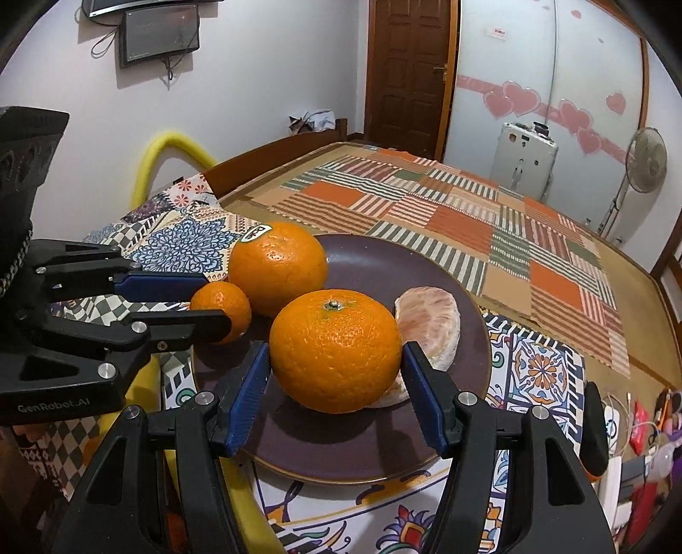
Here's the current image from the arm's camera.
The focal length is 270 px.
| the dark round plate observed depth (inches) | 5 |
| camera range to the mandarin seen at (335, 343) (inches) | 4 |
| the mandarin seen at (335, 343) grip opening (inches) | 2 |
